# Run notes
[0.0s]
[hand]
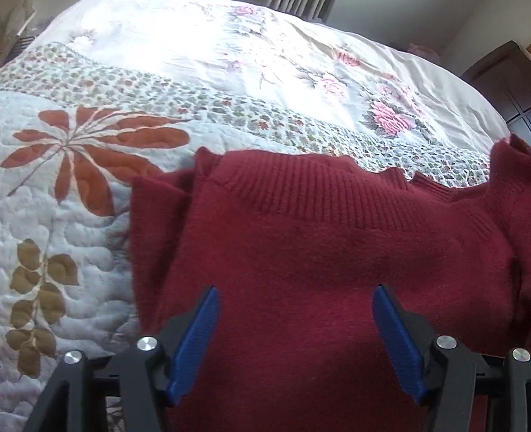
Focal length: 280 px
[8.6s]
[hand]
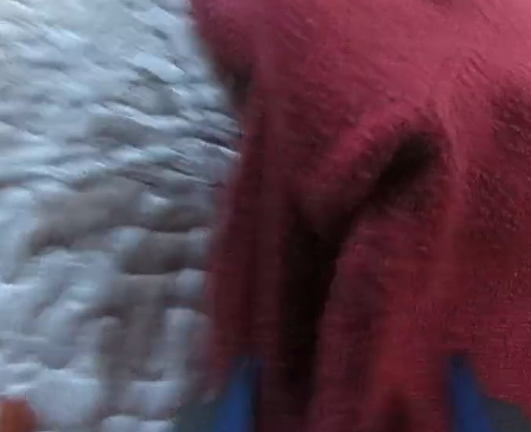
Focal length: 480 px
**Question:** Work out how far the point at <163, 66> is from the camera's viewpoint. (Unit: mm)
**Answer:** 232 mm

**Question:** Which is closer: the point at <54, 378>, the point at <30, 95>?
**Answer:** The point at <54, 378>

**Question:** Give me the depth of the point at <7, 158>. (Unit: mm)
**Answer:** 212 mm

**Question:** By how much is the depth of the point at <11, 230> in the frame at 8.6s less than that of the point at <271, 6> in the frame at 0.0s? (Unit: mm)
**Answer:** 1083 mm

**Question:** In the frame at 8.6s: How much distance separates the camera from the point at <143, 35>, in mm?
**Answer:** 239 mm

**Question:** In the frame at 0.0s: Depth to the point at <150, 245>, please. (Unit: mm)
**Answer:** 167 mm

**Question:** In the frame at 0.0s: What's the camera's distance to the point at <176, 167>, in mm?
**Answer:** 215 mm

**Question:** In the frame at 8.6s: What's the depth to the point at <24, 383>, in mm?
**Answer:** 175 mm

